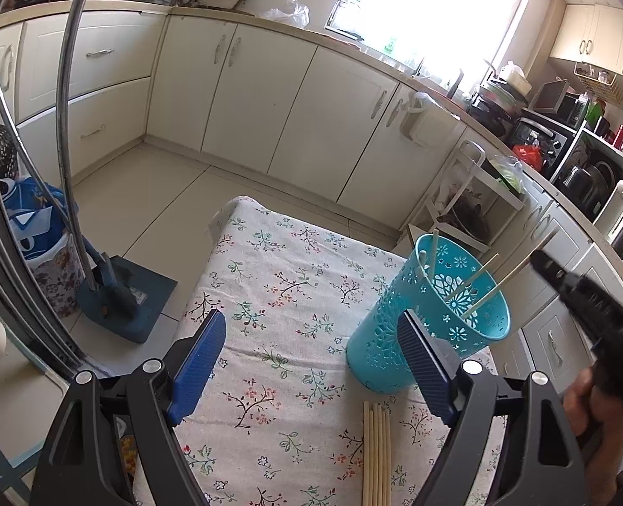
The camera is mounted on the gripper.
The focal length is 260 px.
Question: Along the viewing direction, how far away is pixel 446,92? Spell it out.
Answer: one hundred twenty-five centimetres

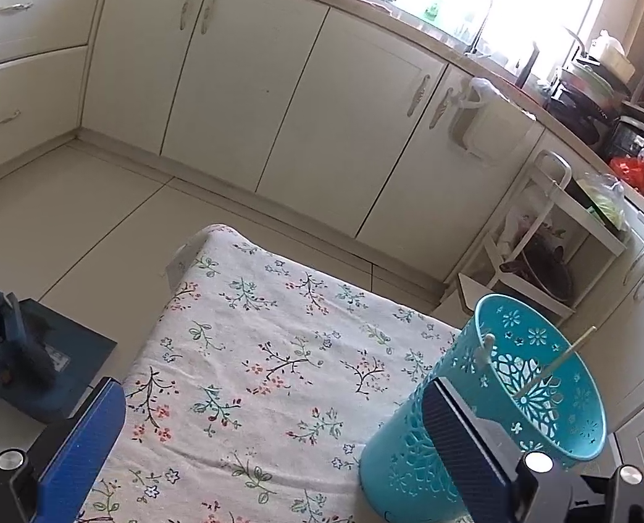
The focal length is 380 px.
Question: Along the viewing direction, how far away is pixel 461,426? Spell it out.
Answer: nine centimetres

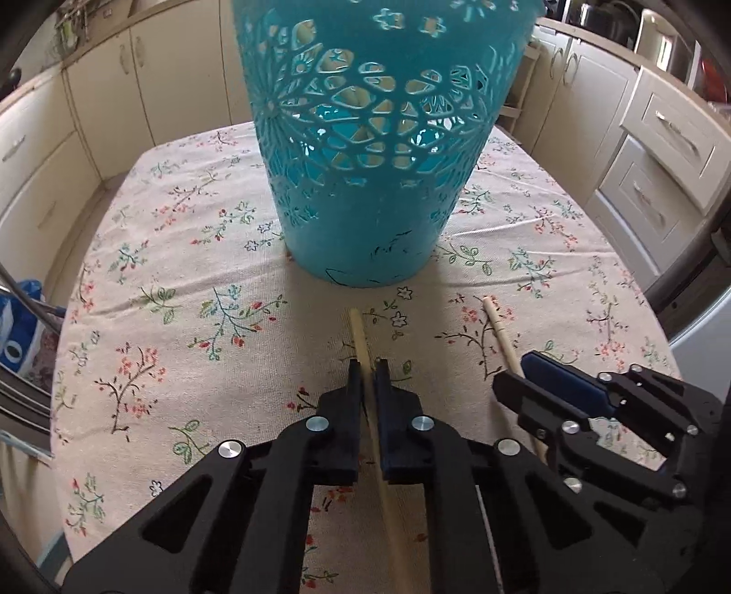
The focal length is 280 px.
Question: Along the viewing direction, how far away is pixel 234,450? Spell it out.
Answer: six centimetres

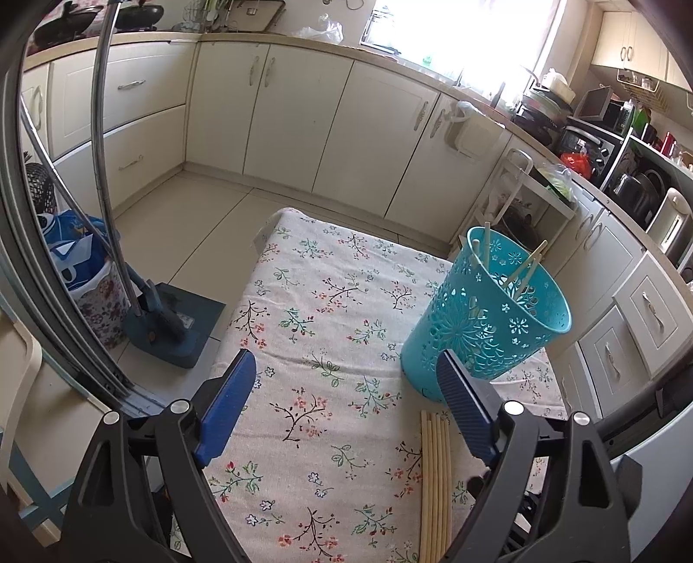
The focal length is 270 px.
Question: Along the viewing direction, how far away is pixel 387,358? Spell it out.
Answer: twenty-nine centimetres

